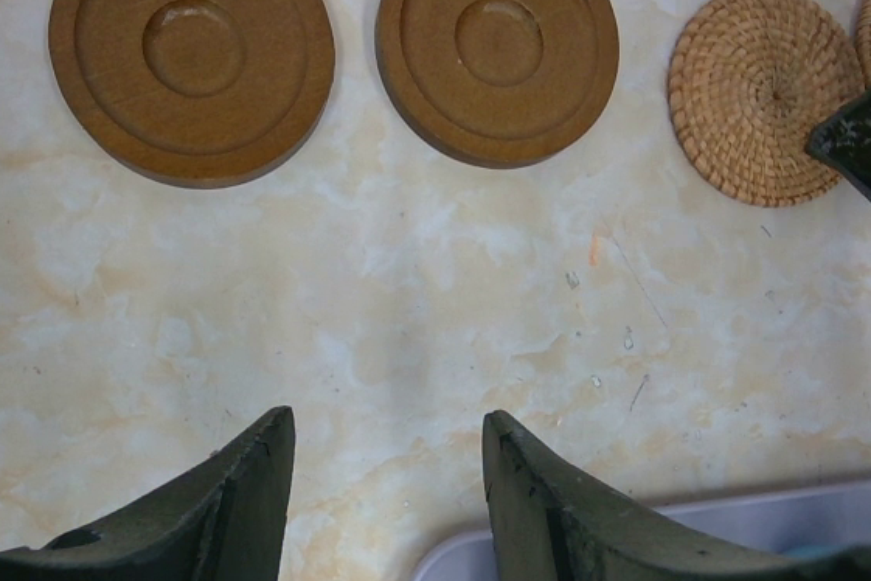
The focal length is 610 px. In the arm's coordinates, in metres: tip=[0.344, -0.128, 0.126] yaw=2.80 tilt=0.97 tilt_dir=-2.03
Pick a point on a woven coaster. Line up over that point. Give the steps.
Woven coaster: pixel (766, 66)
Going straight down, the gripper lands at: (352, 415)
Gap right in the image ≈ 0.199 m
Gap up in the image ≈ 0.165 m
Image right, in the arm's axes = (cos(yaw), sin(yaw)) = (cos(2.80), sin(2.80)) = (-0.942, 0.335)
Image up, in the arm's axes = (-sin(yaw), cos(yaw)) = (-0.335, -0.942)
Move = gap right × image right + gap up × image up = 0.199 × (-0.942, 0.335) + 0.165 × (-0.335, -0.942) = (-0.243, -0.089) m
Goal = tip + move = (0.344, -0.128) + (-0.243, -0.089) = (0.101, -0.217) m
Length of the move = √((-0.243)² + (-0.089)²) = 0.259 m
Lined up before the move (within 0.02 m)? 0.259 ≥ 0.02, so no
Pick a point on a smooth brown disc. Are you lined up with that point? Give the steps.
Smooth brown disc: pixel (196, 75)
Going straight down, the gripper lands at: (352, 415)
Gap right in the image ≈ -0.065 m
Gap up in the image ≈ 0.137 m
Image right, in the arm's axes = (cos(yaw), sin(yaw)) = (cos(2.80), sin(2.80)) = (-0.942, 0.335)
Image up, in the arm's axes = (-sin(yaw), cos(yaw)) = (-0.335, -0.942)
Move = gap right × image right + gap up × image up = -0.065 × (-0.942, 0.335) + 0.137 × (-0.335, -0.942) = (0.015, -0.151) m
Goal = tip + move = (0.344, -0.128) + (0.015, -0.151) = (0.359, -0.279) m
Length of the move = √(0.015² + (-0.151)²) = 0.152 m
Lined up (within 0.02 m)? 0.152 ≥ 0.02, so no
